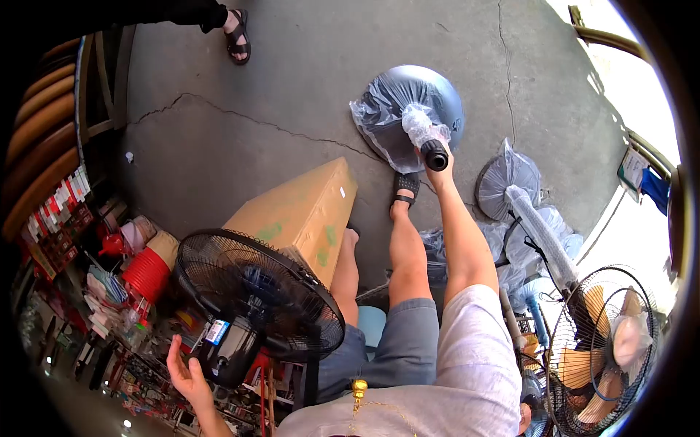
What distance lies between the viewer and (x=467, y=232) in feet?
1.060

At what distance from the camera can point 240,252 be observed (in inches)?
16.03

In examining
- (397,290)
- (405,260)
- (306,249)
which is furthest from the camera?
(405,260)

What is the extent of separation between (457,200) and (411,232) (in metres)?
0.362

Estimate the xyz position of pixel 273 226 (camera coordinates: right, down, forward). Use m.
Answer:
(-0.181, 0.014, 0.560)

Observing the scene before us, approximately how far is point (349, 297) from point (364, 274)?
0.546 m

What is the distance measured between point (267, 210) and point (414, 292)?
1.643 ft

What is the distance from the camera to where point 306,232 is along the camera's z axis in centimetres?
45.7

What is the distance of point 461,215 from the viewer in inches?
13.70

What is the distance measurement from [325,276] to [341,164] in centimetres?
46.8

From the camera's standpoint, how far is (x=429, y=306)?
494 millimetres

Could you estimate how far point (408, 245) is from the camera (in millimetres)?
675

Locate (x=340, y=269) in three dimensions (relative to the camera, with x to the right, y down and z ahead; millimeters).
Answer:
(-11, 180, 817)

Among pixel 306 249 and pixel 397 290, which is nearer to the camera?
pixel 306 249

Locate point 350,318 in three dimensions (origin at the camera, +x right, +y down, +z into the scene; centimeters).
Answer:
(2.3, 31.3, 67.2)

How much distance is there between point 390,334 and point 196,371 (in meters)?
0.438

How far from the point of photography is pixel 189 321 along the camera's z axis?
1.920m

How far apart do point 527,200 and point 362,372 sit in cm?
83.0

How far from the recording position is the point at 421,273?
572 millimetres

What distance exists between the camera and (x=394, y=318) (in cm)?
51.6

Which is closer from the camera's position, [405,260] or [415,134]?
[415,134]

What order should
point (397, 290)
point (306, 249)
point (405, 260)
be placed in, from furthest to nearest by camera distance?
1. point (405, 260)
2. point (397, 290)
3. point (306, 249)
